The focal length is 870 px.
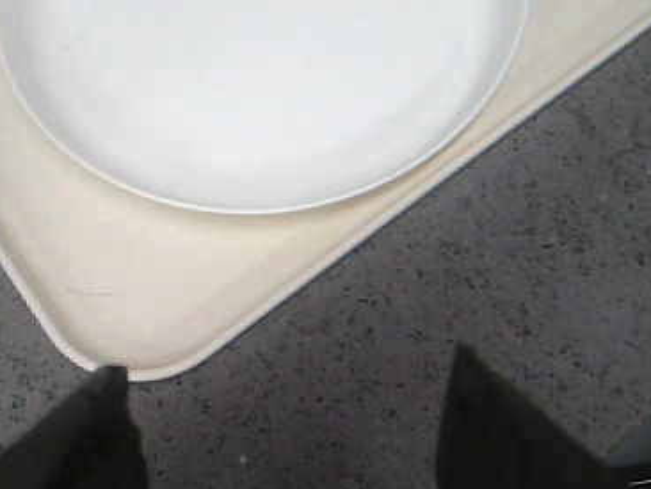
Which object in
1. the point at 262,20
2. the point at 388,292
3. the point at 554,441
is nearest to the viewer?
the point at 554,441

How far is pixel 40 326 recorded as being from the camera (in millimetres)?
277

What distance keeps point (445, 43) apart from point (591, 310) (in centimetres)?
10.4

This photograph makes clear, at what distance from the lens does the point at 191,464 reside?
0.26m

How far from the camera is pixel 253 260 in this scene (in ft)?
0.93

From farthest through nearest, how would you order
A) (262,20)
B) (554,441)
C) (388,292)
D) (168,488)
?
1. (262,20)
2. (388,292)
3. (168,488)
4. (554,441)

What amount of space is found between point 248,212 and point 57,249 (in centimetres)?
6.6

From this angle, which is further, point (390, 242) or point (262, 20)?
point (262, 20)

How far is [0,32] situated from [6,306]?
0.308ft

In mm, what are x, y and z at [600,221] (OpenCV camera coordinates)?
(89, -8, 286)

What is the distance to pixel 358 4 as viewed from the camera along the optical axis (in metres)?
0.31

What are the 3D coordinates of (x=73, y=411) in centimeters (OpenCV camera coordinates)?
(-2.9, 1.9, 10.0)

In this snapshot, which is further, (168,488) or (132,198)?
(132,198)

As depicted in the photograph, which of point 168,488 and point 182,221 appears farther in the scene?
point 182,221

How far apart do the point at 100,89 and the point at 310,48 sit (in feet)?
0.25

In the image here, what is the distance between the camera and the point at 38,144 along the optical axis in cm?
29.8

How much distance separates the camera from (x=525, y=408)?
10.6 centimetres

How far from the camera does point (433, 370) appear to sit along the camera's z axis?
0.27m

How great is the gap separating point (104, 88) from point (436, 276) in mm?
133

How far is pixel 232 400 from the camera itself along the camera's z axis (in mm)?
268

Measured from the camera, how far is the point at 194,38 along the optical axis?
310 millimetres

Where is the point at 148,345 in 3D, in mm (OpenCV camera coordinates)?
(-56, 32, 273)

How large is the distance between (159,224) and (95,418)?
0.629 feet
